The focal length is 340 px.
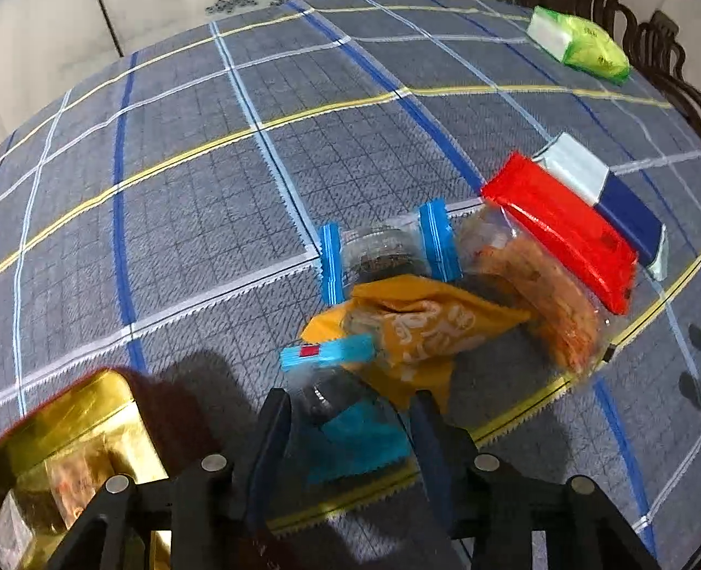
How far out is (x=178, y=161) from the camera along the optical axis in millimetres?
193

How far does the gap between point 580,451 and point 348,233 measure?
160 millimetres

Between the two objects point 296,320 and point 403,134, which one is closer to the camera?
point 296,320

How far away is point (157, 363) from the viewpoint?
5.45 inches

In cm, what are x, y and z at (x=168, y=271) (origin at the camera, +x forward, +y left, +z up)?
(15.9, 9.5, 0.9)

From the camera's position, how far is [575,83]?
276 millimetres

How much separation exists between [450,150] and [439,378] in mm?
149

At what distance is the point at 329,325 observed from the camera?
13.6 centimetres

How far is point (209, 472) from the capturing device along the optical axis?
0.070 metres

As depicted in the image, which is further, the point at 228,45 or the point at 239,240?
the point at 228,45

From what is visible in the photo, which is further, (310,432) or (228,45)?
(228,45)

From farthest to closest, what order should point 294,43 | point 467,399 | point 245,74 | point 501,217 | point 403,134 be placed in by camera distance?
point 294,43
point 245,74
point 403,134
point 501,217
point 467,399

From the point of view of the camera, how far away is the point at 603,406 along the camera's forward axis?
13.4 cm

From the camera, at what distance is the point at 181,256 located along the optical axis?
16.2 cm

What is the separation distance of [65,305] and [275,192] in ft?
0.479

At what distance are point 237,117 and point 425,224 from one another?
160 millimetres

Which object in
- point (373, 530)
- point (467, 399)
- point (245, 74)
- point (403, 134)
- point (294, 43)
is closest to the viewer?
point (373, 530)

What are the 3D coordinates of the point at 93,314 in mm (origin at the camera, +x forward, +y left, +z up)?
(147, 143, -13)

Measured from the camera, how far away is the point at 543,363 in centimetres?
14.4

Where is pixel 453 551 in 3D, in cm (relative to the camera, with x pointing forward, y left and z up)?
(10.7, -4.5, -11.4)

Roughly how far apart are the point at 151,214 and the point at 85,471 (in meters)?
0.146

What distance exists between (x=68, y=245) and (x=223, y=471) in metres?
0.199

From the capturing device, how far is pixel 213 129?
205 millimetres
